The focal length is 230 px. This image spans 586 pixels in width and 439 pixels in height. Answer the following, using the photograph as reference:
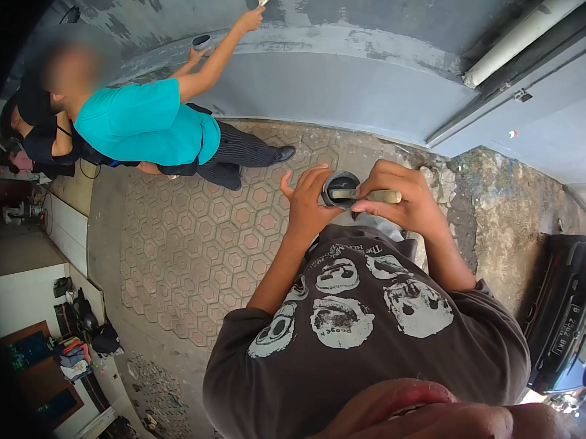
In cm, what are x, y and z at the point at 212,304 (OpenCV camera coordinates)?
(-65.8, 66.8, 162.0)

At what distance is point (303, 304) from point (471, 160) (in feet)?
5.908

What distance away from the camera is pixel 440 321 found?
0.204m

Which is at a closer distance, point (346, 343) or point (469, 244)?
point (346, 343)

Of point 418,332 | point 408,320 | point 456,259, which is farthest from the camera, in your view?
point 456,259

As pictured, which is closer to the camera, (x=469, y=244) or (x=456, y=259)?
(x=456, y=259)

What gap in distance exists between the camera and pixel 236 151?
940mm

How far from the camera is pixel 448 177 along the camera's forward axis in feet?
4.509

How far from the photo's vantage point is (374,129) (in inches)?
54.28

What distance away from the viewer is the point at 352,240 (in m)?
0.488

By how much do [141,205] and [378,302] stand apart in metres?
2.022

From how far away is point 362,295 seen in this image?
0.304m

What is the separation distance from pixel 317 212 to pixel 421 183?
203 millimetres

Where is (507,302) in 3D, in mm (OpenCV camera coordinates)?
(2022, 831, 1299)

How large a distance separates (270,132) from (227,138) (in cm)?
75.4

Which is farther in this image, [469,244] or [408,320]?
[469,244]

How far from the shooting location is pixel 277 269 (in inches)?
17.40

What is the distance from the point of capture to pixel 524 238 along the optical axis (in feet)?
4.096

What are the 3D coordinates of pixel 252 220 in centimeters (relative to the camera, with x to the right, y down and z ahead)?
(-28.6, 1.1, 158.8)

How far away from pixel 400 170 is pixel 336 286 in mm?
209

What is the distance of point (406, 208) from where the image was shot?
0.252 m

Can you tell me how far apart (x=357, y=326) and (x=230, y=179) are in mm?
1358

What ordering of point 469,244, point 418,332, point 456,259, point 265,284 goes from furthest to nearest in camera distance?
point 469,244 > point 265,284 > point 456,259 > point 418,332
